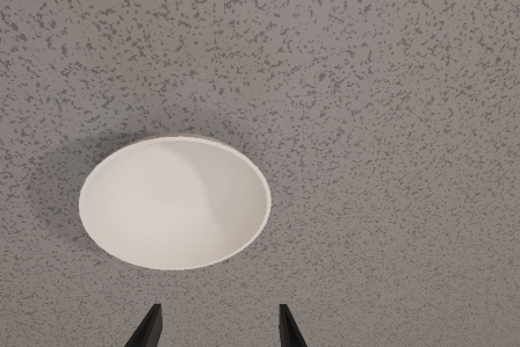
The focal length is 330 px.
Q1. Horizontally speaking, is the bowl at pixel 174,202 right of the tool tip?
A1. No

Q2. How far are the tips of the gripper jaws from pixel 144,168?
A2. Something like 0.155 meters.

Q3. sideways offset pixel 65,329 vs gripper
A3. I'd say 0.202 meters left.

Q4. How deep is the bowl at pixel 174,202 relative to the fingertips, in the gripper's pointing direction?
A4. 0.154 meters more.

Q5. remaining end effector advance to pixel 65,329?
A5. 0.212 meters ahead.

